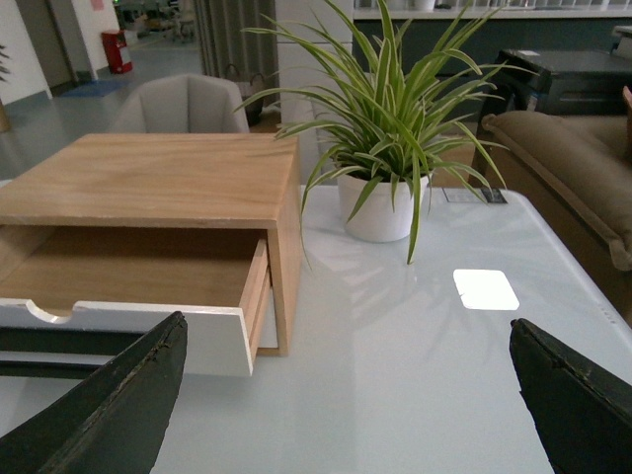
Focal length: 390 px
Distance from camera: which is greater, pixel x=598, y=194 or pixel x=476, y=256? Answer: Pixel x=598, y=194
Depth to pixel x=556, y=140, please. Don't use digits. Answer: One thousand three hundred twenty-two millimetres
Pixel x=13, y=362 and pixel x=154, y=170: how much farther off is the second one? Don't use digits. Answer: One hundred eighty-two millimetres
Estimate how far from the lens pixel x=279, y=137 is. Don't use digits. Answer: Five hundred ninety-three millimetres
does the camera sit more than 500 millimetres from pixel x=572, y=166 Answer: Yes
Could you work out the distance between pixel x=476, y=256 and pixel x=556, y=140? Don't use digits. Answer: Eight hundred seventy-two millimetres
